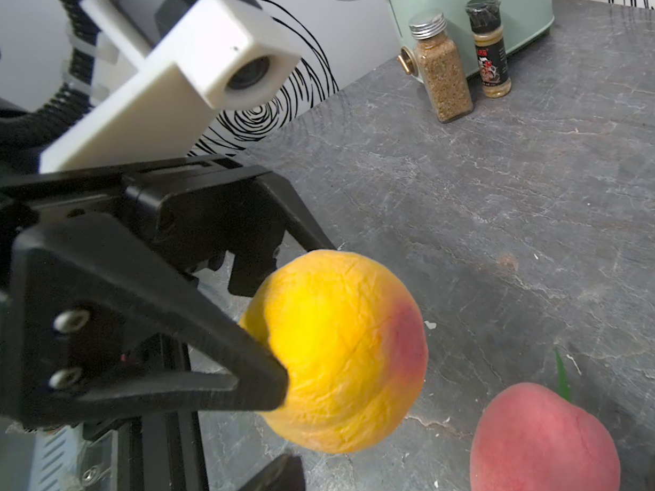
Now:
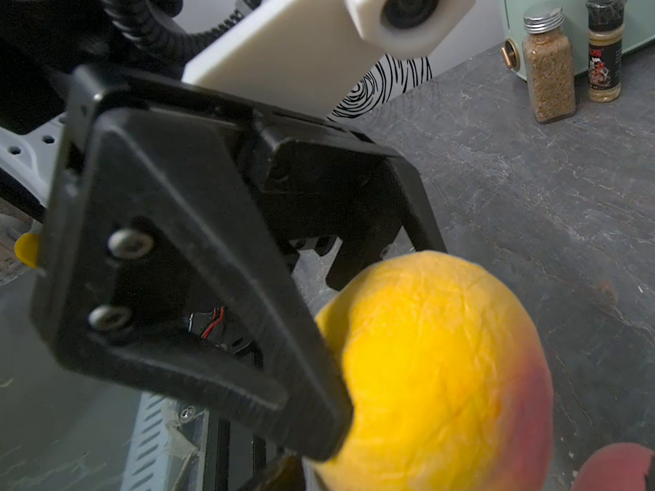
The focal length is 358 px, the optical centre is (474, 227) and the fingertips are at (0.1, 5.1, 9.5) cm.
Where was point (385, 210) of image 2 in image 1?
[265, 220]
